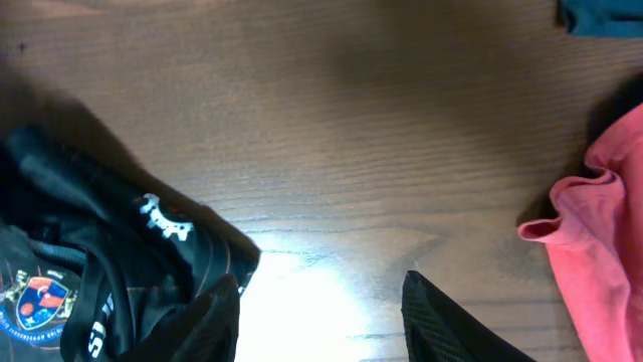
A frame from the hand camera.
Estimate the straight-line distance from the gripper tips to the navy garment @ (597, 18). Report lengths in inches. Return JSON.
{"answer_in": 10.2}
Estimate the straight-line distance from the gripper tips to the T-shirt @ (593, 239). Report lengths in inches. Return JSON.
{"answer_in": 8.3}
